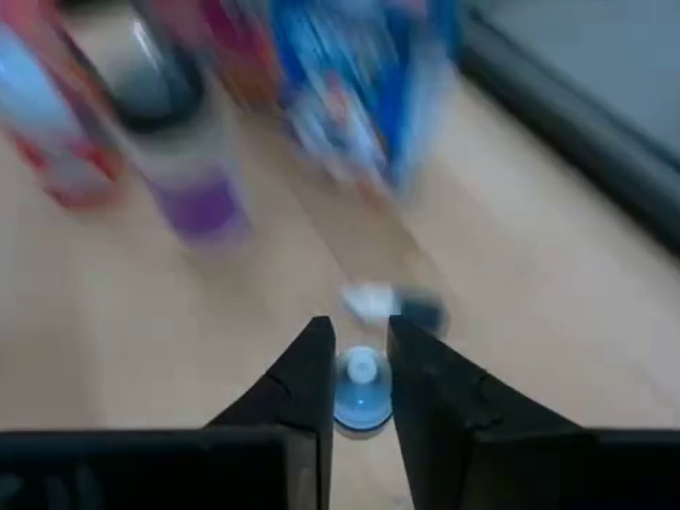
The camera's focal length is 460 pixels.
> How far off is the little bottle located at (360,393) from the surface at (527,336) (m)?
0.162 metres.
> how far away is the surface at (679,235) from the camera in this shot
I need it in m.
0.252 metres.
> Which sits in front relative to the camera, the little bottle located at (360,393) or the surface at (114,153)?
The little bottle located at (360,393).
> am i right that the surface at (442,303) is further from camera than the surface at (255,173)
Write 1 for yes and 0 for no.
0
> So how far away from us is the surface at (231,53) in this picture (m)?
0.283 metres.
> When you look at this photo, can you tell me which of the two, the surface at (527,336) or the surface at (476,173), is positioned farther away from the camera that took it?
The surface at (476,173).
